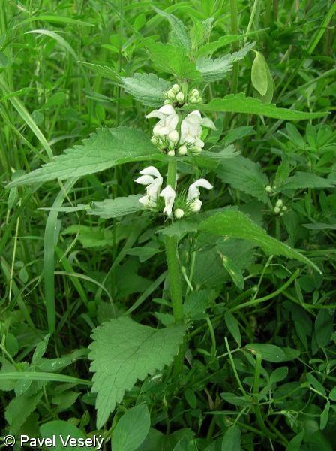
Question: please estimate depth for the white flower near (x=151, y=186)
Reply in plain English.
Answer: About 40.7 centimeters.

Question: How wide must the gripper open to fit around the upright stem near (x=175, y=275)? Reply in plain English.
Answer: Something like 0.5 centimeters.

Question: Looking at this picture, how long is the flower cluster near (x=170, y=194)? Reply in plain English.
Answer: Best guess, 3.8 centimeters.

